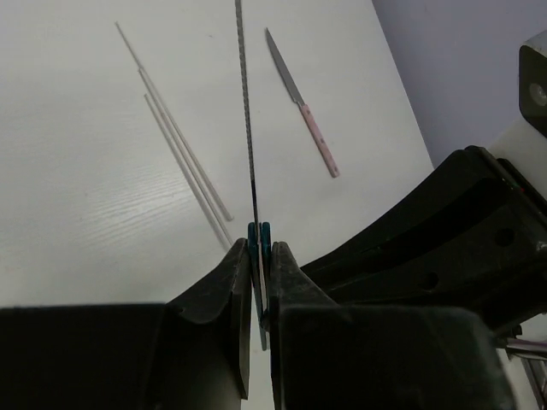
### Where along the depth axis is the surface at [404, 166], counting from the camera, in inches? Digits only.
25.2

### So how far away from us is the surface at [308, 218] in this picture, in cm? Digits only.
44.9

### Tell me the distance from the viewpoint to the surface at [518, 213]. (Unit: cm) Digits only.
12.5

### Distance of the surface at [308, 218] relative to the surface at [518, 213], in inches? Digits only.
12.9

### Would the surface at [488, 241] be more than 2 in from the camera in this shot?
Yes

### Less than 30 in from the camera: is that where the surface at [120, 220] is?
Yes

